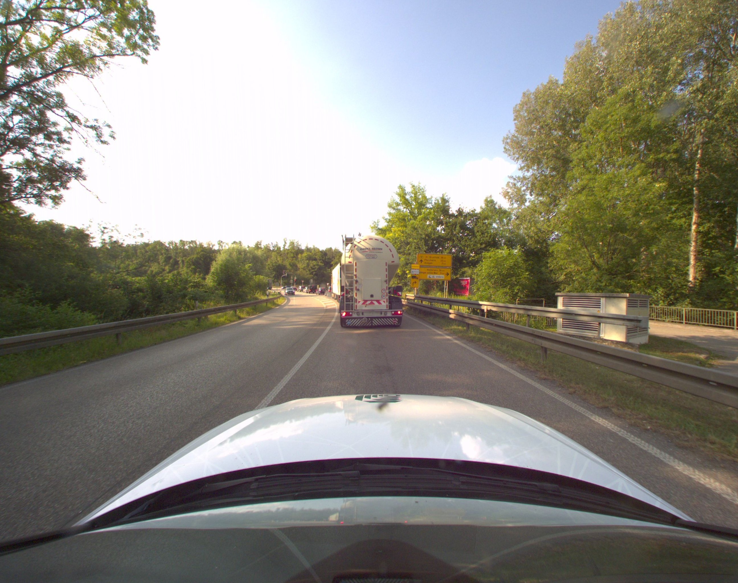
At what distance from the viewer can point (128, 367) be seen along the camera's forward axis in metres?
5.69

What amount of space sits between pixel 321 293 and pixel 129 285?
3510 centimetres

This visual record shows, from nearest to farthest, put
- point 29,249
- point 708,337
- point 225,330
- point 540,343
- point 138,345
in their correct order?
1. point 540,343
2. point 138,345
3. point 225,330
4. point 29,249
5. point 708,337

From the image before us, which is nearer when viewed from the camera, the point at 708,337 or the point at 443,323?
the point at 443,323

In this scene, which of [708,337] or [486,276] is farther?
[486,276]

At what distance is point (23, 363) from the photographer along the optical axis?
540cm

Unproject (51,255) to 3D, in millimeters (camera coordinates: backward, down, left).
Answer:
(-13260, -1629, 15494)

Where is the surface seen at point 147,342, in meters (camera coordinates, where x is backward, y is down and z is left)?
(-7.99, 1.49, 6.56)

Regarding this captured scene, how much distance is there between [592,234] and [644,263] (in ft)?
6.52

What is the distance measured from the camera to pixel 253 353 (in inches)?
260

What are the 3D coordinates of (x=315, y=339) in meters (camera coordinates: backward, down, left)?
(-8.43, 1.49, 1.79)

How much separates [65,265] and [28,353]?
1198 cm

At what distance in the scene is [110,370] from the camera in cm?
546

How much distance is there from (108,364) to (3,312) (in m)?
6.34

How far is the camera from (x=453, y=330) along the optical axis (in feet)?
31.7

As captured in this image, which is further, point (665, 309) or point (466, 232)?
point (466, 232)

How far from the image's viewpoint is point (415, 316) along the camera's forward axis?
48.6ft

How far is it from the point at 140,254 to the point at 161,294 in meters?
4.26

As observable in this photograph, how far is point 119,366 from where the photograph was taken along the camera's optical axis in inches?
224

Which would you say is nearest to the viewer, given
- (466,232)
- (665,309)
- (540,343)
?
(540,343)

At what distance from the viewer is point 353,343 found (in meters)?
7.87

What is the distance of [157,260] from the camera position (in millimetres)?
19566

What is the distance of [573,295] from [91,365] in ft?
46.6
